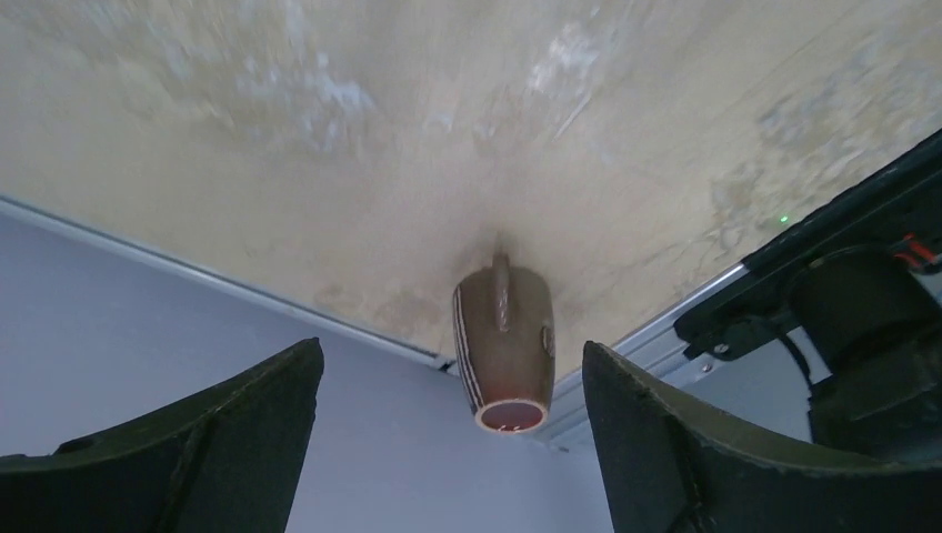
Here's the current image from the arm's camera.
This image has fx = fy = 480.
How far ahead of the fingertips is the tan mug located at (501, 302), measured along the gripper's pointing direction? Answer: About 0.084 m.
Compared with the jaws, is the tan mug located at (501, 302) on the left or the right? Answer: Right.
